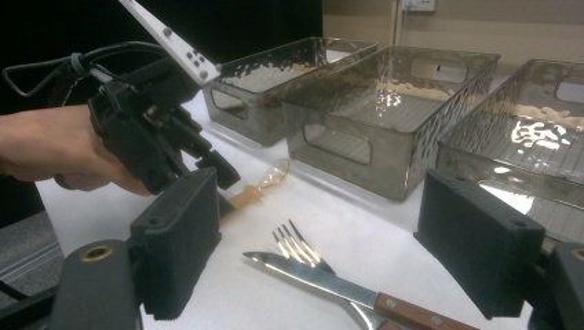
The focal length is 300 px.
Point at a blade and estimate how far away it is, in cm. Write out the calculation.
Position in the image: (314, 278)
Edges: (249, 251), (375, 301)
Size in pixels = sqrt((375 - 249)**2 + (301 - 251)**2) = 136 px
Physical size ~ 10.3 cm
Depth = focal length * physical size / size in pixels = 300 * 10.3 / 136 = 22.7 cm
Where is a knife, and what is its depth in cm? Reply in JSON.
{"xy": [408, 314], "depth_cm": 18.6}
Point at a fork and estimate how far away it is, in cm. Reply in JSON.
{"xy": [295, 249], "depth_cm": 25.3}
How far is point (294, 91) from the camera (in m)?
0.34
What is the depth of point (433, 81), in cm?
46.0
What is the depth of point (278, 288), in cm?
22.4
